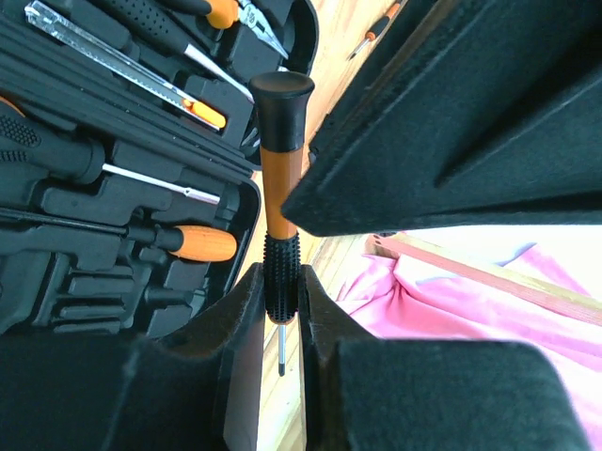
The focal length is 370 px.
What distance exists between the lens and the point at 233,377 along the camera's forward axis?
0.218 feet

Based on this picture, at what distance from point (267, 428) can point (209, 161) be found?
0.45m

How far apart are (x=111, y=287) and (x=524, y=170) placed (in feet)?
0.76

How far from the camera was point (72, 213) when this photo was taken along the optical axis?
19.5 centimetres

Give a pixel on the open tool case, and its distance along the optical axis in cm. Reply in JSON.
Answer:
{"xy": [94, 235], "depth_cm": 20.9}

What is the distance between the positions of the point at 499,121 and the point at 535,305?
60.4 cm

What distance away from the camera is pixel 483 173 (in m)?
0.07

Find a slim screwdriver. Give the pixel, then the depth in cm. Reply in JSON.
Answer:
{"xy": [281, 178], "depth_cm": 10.1}

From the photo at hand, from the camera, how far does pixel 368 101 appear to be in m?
0.07

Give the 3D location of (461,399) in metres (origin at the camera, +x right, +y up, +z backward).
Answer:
(0.014, -0.015, -0.030)

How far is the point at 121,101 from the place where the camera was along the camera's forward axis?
7.56 inches

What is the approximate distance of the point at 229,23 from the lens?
0.24 meters

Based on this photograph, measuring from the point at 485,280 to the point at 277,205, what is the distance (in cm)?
52.2

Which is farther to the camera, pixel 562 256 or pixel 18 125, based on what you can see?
pixel 562 256

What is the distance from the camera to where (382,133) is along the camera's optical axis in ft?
0.24

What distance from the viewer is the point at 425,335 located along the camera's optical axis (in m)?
0.55

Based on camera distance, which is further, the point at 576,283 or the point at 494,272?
the point at 576,283

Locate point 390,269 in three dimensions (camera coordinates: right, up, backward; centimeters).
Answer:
(17.0, -8.5, -67.4)

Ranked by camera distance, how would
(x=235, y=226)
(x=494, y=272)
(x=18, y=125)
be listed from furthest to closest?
(x=494, y=272)
(x=235, y=226)
(x=18, y=125)
